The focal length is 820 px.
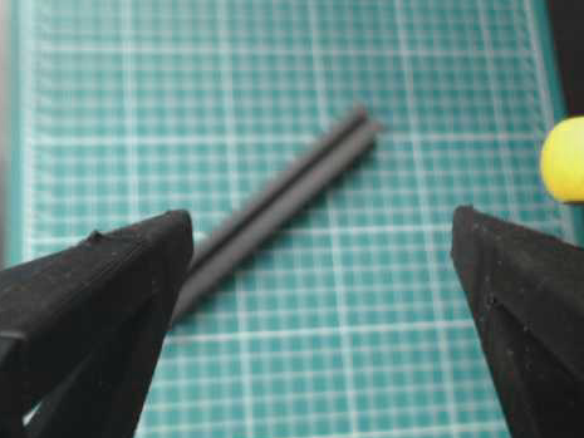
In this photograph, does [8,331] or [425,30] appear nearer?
[8,331]

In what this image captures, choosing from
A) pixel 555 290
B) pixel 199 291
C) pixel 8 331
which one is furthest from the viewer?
pixel 199 291

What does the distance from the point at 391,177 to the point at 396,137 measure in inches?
0.88

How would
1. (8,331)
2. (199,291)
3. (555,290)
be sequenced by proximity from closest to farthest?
(8,331)
(555,290)
(199,291)

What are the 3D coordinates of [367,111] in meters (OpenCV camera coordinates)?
(0.039, -0.056, 0.425)

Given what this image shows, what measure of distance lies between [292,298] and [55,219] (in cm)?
12.0

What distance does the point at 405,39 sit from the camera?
0.439 m

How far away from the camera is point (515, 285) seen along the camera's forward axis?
0.125 metres

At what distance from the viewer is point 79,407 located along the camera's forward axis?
0.118 metres

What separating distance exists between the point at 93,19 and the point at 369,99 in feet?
0.489

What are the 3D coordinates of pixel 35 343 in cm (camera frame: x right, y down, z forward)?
(-2.6, 1.3, 8.4)

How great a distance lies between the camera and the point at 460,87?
1.434 feet

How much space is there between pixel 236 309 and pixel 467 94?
16.9 centimetres

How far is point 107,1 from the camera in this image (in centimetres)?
42.5

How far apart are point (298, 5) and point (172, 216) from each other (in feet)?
1.039

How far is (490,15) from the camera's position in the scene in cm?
45.0

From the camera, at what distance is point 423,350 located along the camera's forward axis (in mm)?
401

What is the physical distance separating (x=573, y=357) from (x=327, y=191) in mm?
309

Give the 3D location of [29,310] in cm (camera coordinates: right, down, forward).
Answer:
(-2.9, 1.0, 9.2)

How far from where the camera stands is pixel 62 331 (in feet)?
0.288

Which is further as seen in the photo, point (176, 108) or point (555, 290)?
point (176, 108)

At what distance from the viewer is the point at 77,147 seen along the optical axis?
0.405 metres
